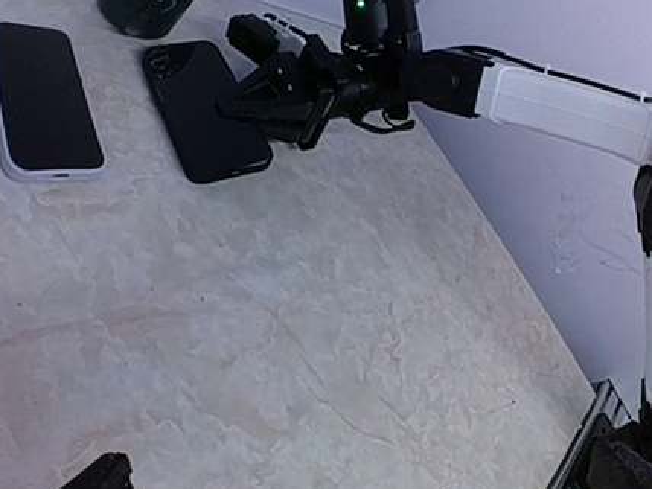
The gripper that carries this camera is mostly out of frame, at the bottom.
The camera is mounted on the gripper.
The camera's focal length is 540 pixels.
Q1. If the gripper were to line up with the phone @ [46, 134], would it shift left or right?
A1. Left

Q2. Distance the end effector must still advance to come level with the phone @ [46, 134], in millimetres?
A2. 245 millimetres

